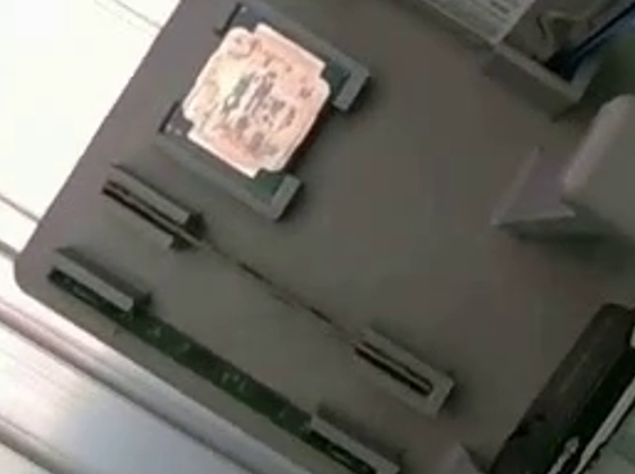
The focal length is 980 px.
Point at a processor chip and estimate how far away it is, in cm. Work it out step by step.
Position in the image: (258, 97)
Edge pixels: (218, 160), (293, 43)
Apparent span = √((293 - 218)² + (160 - 43)²) = 139 px
True span ≈ 4.9 cm
Distance = focal length × true span / apparent span = 980 × 4.9 / 139 = 34.5 cm
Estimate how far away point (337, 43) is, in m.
0.360
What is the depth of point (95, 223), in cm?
36.1
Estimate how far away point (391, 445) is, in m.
0.361
